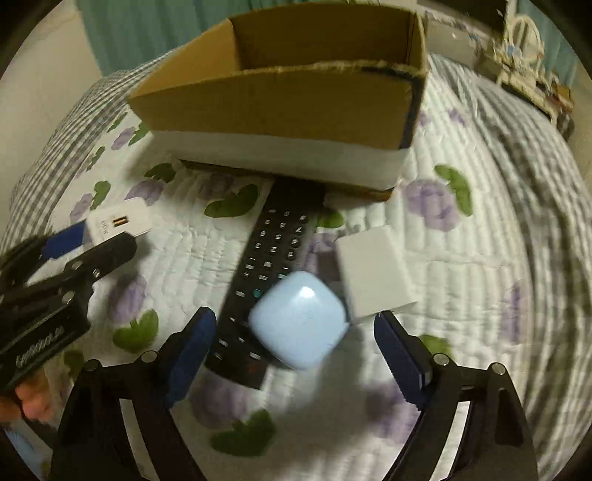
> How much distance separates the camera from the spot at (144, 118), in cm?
13.6 cm
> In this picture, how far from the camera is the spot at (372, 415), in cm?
10.0 cm
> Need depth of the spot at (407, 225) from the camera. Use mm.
146 mm
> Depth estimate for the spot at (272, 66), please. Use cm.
23.4 cm
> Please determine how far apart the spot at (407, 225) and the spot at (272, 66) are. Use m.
0.269 m
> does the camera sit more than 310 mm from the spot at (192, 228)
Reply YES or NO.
NO
